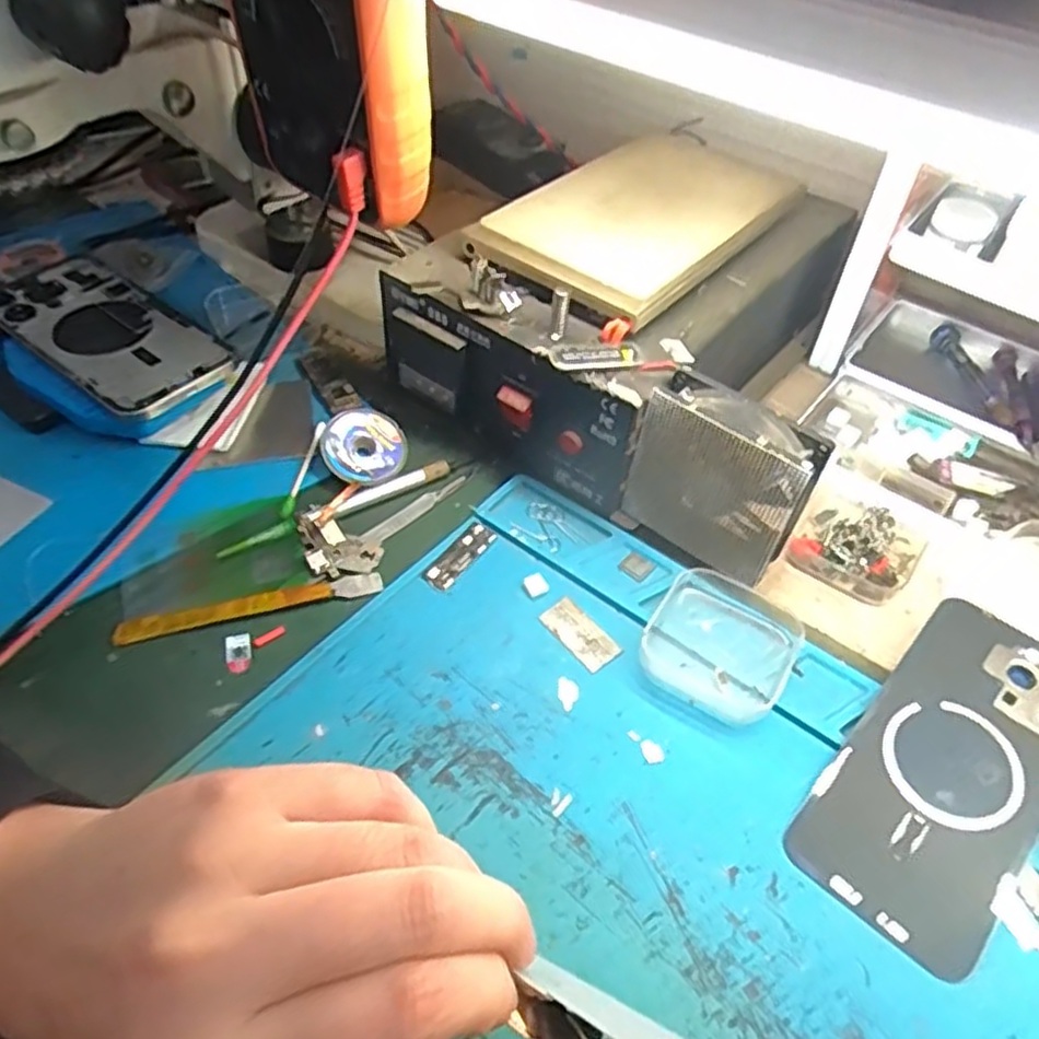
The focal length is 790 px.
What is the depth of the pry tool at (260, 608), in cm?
37.0
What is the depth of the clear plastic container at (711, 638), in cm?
36.1
